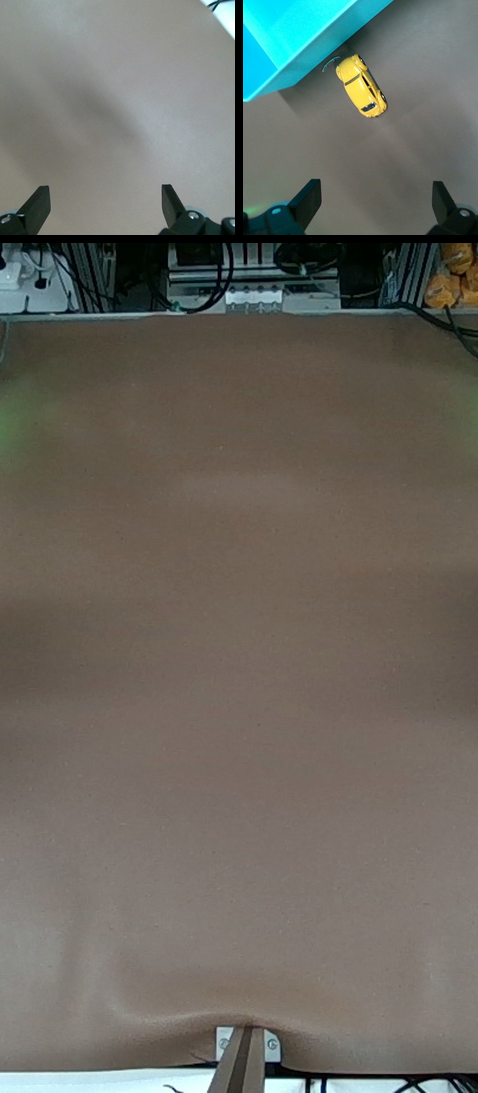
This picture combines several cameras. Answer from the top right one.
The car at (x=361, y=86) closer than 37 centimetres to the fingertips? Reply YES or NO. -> YES
